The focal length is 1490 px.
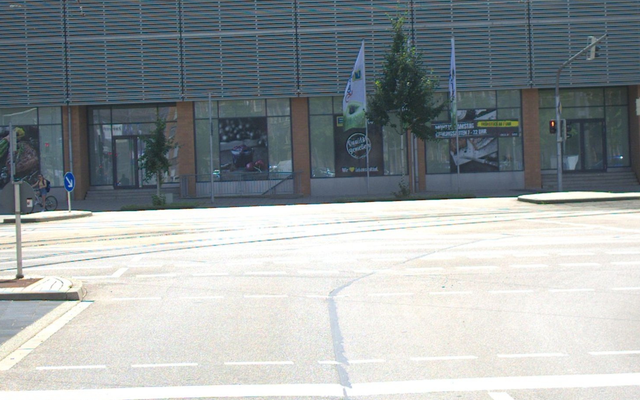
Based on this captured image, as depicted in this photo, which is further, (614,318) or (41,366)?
(614,318)

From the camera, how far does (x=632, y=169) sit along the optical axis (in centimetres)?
7038

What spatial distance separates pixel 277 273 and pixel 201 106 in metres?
50.8

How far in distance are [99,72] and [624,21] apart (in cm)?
2432

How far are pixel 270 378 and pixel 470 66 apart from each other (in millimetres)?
59068

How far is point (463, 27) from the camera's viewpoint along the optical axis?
68.7 metres

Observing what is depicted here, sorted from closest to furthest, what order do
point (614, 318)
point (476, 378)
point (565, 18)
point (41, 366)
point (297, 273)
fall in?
1. point (476, 378)
2. point (41, 366)
3. point (614, 318)
4. point (297, 273)
5. point (565, 18)

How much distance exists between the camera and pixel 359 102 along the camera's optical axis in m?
67.4

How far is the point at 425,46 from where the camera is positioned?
226ft

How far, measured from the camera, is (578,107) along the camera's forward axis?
71372 millimetres

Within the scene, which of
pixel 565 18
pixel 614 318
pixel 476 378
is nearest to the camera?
pixel 476 378

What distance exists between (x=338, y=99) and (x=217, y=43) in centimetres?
621

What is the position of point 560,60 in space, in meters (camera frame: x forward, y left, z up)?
(68.65, -11.04, 6.38)

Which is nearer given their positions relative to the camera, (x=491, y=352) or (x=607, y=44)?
(x=491, y=352)

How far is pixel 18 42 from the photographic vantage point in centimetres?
6924

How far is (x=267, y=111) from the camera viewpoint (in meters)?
69.7

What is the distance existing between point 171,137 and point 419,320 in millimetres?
46868

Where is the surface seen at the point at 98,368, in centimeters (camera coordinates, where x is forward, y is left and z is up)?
(1099, 164, -123)

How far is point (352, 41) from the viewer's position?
68793mm

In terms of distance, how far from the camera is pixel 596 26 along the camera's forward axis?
68.7 m

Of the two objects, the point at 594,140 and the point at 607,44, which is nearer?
the point at 607,44

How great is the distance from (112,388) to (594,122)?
63.0m

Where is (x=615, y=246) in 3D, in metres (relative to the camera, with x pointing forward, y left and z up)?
(23.14, -4.58, -0.71)
